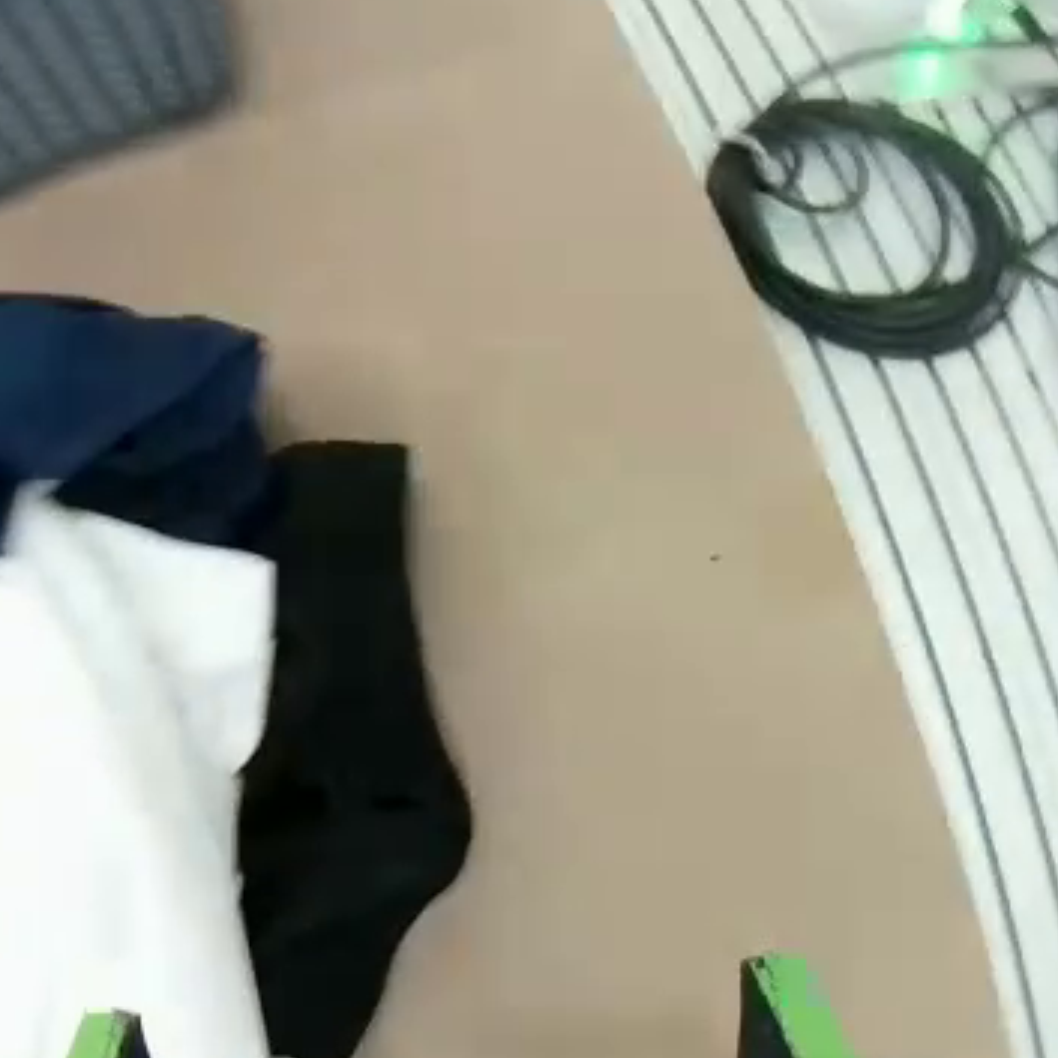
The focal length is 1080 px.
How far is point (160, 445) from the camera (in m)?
0.31
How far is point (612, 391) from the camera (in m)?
0.39
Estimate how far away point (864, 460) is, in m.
0.53
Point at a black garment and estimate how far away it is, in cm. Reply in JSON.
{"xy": [355, 822], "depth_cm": 31.4}
